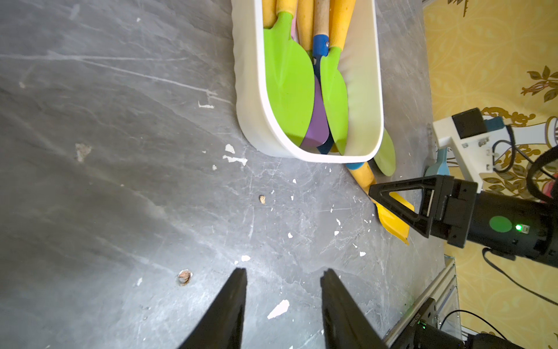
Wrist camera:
Q: With respect to the gripper, is the white storage box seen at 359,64 located on the left or on the right?
A: Right.
Q: What is the current distance between the fingertips and the shovel seen at 289,71?
A: About 6.4 in.
Q: Determine the axial distance between the fingertips and the white storage box.
A: About 8.0 in.
Q: How far do you have to raise or lower the gripper, in its own frame, to point straight at the white storage box?
A: Up: 3.5 in.
